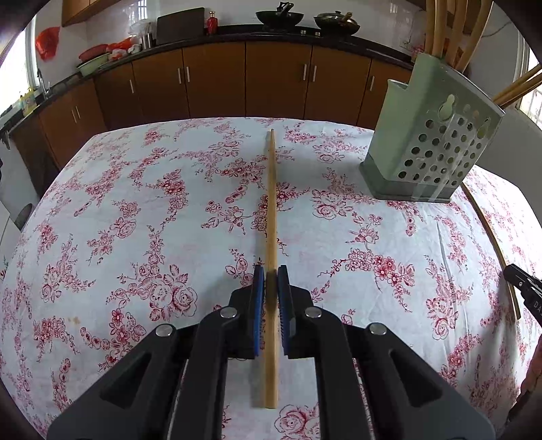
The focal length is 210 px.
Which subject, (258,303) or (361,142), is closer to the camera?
(258,303)

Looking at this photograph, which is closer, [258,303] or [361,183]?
[258,303]

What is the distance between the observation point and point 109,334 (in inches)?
3.56

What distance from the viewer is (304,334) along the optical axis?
73mm

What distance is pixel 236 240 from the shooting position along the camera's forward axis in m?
0.145

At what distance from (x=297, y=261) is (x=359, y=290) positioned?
1.86 inches

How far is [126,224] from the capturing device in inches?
5.79

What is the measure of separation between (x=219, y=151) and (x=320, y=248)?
0.146 meters

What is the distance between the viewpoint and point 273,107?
3.887 feet

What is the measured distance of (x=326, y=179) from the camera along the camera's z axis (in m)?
0.193

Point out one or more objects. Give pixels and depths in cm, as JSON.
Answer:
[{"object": "bench", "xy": [136, 203], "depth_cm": 16.2}, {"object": "green holder", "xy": [430, 142], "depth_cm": 13.0}]

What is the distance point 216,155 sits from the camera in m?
0.208

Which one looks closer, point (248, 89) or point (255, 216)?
point (255, 216)

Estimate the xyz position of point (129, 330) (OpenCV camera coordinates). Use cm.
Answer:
(-8.9, 7.0, 9.6)

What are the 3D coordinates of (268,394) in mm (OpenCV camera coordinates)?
(-1, 92, 81)

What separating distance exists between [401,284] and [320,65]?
4.171 ft

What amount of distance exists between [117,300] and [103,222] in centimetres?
8.2

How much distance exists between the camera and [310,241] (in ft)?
0.485
